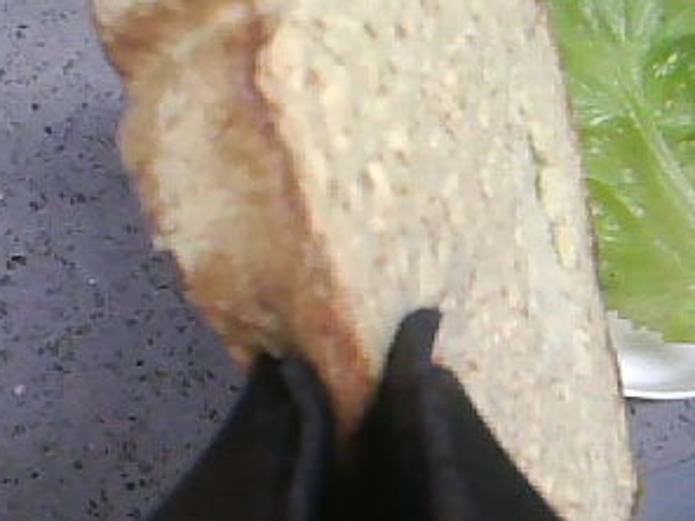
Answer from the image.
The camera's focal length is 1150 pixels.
Estimate the camera's range to point (294, 339).
A. 11.5 cm B. 20.4 cm
A
Which has the lower depth value, point (120, 55) or point (160, 447)?
A. point (120, 55) B. point (160, 447)
A
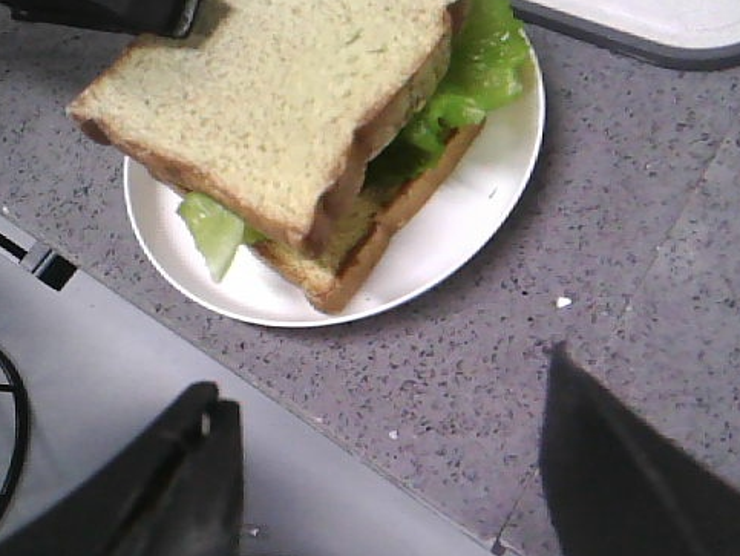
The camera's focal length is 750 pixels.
Estimate the camera's range to point (446, 31).
A. 5.6 cm B. 12.1 cm C. 2.6 cm D. 26.1 cm
D
Which has the lower depth value, point (236, 533) or point (556, 127)?
A. point (236, 533) B. point (556, 127)
A
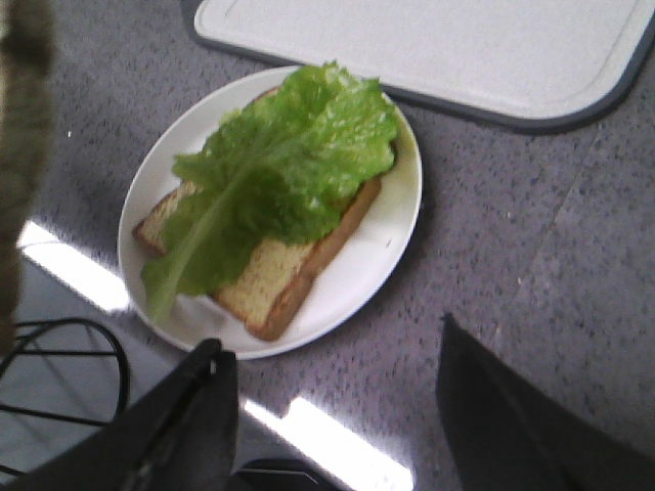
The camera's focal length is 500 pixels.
Estimate the camera's range to point (416, 219).
A. 4.1 cm B. 7.4 cm C. 24.1 cm D. 13.3 cm
C
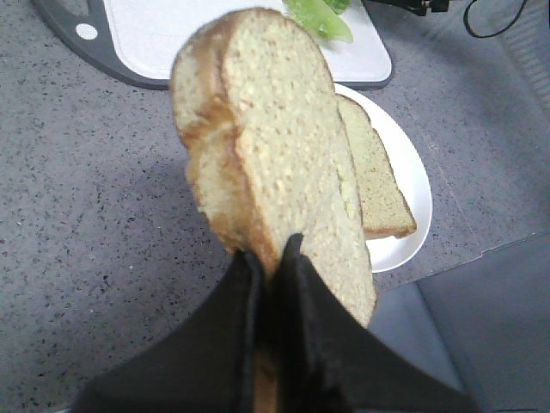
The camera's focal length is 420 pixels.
Estimate the camera's range to point (406, 110).
A. 28.0 cm B. 46.7 cm
B
